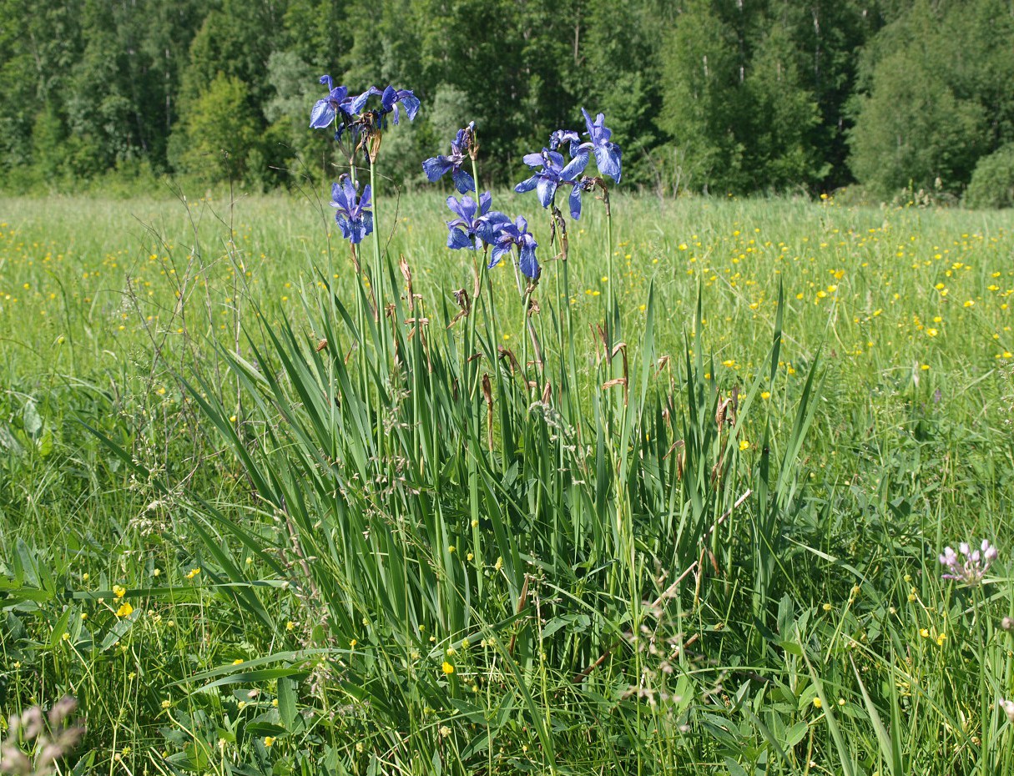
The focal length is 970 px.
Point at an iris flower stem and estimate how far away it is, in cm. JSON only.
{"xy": [377, 300], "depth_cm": 110.5}
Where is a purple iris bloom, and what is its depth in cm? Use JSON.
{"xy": [555, 177], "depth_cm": 107.9}
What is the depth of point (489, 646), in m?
1.063
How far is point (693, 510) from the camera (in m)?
1.075
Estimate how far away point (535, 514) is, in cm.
112.0
